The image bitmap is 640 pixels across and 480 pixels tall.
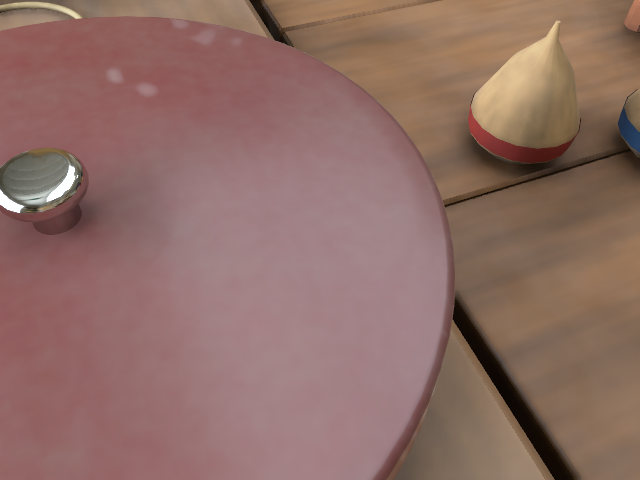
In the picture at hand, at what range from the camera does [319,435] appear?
4.47 inches

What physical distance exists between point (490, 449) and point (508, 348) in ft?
0.192

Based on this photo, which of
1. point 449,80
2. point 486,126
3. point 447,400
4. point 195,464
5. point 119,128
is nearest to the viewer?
point 195,464

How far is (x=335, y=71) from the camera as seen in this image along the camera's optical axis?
191 millimetres

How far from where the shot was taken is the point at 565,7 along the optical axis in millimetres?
429

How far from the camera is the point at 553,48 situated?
0.280 metres

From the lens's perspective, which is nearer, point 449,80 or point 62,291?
point 62,291

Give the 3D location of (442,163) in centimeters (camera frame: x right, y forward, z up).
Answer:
(6.7, 32.0, 4.2)

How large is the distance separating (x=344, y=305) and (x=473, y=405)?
0.103 m

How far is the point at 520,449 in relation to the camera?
7.92 inches

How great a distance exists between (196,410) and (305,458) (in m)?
0.024

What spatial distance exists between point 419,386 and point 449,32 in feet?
1.115

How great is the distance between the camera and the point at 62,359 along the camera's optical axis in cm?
12.1

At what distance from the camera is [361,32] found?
0.402 m

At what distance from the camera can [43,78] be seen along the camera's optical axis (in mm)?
183

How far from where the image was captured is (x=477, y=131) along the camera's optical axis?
31.3 centimetres

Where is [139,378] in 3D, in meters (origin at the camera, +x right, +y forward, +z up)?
(-0.037, 0.119, -0.028)

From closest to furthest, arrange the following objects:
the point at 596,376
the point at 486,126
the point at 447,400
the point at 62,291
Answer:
the point at 62,291, the point at 447,400, the point at 596,376, the point at 486,126

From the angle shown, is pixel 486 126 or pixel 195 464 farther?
pixel 486 126

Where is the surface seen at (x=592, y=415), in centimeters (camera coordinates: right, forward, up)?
(10.8, 23.0, -7.0)

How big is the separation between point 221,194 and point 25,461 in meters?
0.075

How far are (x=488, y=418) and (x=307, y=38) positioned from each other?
28.3 centimetres

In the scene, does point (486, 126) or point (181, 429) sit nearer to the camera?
point (181, 429)
